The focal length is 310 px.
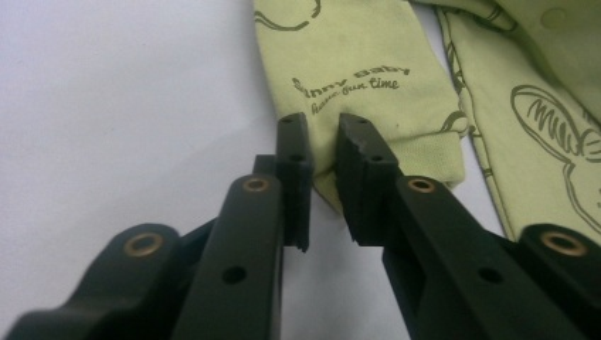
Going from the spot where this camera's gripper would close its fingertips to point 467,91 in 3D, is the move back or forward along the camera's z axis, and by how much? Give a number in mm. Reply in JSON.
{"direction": "forward", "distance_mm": 39}

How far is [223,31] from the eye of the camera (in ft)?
0.421

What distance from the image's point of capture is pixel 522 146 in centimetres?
14.1

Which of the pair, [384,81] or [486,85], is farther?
[486,85]

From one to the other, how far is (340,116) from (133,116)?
0.228 ft

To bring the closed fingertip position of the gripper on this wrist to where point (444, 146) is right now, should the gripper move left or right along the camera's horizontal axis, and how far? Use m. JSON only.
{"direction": "right", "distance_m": 0.045}

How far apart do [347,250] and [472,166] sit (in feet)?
0.233

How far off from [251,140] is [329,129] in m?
0.029

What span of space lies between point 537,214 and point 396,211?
3.76 inches

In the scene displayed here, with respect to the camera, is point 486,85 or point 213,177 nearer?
point 213,177

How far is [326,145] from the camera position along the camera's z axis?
0.329ft

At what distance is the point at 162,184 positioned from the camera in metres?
0.096

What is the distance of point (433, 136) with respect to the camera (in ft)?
0.351

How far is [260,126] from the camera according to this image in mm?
114

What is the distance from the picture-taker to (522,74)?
0.162 m

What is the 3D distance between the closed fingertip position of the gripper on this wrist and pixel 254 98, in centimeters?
3.4

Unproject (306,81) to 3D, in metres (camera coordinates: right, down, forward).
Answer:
(0.002, -0.031, 0.107)

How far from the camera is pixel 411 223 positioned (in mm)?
63

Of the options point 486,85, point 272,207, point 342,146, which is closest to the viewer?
point 272,207

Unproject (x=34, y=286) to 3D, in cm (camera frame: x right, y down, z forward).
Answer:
(-6.7, 3.0, 7.8)

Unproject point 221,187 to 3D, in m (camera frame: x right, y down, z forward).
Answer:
(-0.026, 0.006, 0.101)

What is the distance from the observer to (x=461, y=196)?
12.5cm

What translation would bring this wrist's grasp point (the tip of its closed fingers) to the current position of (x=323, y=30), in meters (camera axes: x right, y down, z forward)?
(0.004, -0.049, 0.010)

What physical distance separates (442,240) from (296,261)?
0.052 m

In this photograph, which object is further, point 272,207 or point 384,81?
point 384,81

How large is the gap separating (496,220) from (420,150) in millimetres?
50

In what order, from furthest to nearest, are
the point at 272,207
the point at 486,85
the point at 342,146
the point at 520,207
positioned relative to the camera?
the point at 486,85, the point at 520,207, the point at 342,146, the point at 272,207
